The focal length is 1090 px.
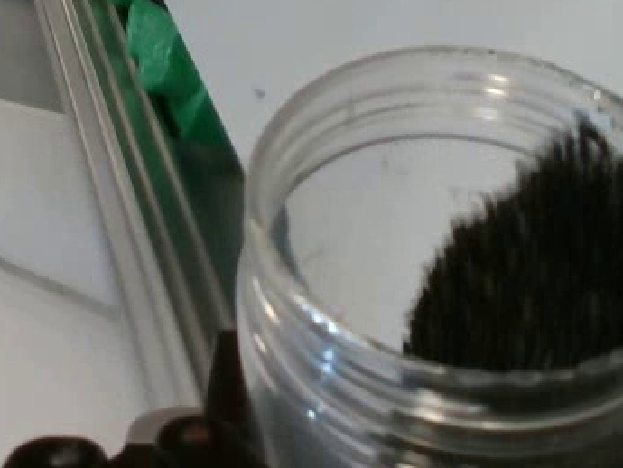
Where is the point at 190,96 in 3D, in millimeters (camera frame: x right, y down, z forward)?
(-104, -119, 937)

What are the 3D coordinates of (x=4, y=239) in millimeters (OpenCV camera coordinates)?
(-236, 5, 824)

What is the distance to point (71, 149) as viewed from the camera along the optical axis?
0.961 m

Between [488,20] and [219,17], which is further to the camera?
[219,17]

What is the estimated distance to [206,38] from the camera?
0.734 meters

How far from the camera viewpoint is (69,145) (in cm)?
96.5

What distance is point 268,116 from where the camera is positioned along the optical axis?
2.126 ft

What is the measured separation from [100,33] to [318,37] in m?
0.448

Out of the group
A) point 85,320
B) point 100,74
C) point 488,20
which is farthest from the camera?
point 100,74

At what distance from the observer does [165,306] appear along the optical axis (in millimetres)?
732

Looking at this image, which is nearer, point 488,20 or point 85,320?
point 488,20

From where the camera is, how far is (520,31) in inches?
19.03

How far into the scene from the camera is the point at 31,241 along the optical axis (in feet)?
2.752

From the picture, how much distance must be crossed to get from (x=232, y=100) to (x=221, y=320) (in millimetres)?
155

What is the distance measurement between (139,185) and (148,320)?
0.430 ft

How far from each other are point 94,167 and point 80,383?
0.696 ft

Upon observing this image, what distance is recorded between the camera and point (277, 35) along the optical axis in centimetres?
65.7
